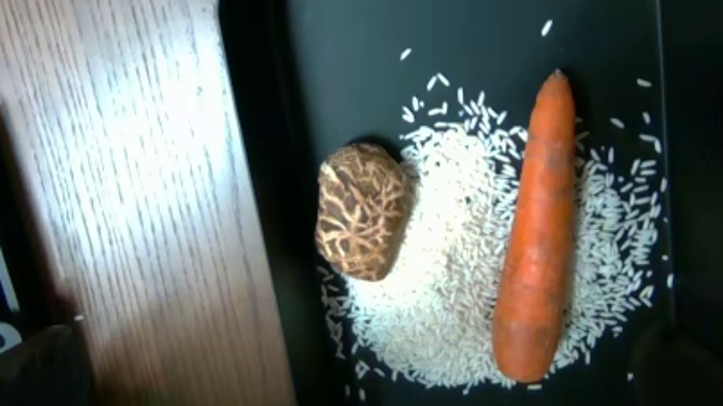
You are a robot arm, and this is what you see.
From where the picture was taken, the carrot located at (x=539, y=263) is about 25.0 centimeters away.
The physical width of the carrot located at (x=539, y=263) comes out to 2.5 centimeters.
